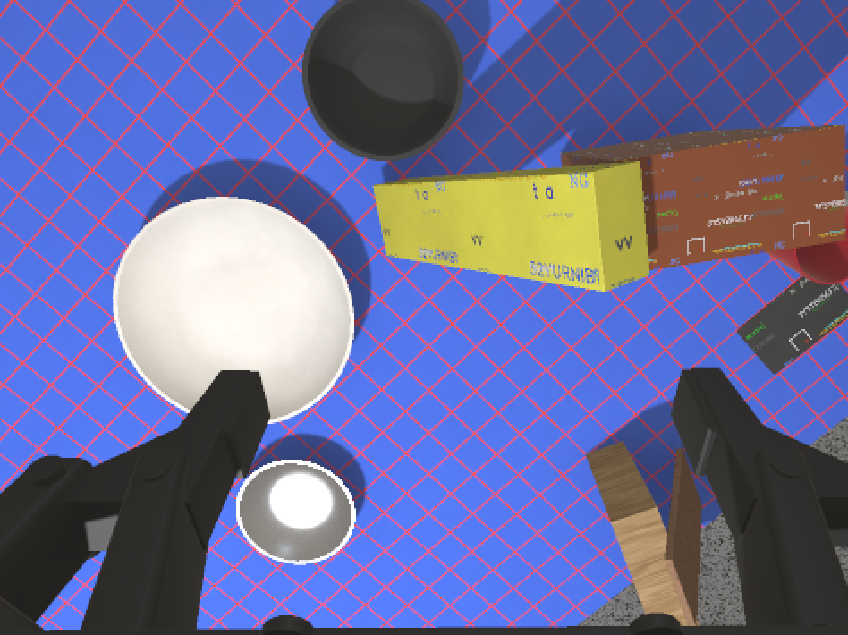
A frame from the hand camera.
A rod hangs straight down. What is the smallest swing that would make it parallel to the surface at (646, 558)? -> 90 degrees
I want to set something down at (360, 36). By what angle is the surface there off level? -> 54 degrees
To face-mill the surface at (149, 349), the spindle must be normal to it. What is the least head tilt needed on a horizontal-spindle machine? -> 40 degrees
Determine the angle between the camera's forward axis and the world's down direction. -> 17 degrees
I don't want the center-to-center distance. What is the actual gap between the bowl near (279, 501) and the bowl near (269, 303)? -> 4.0cm
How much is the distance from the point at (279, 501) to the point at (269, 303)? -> 18.1cm
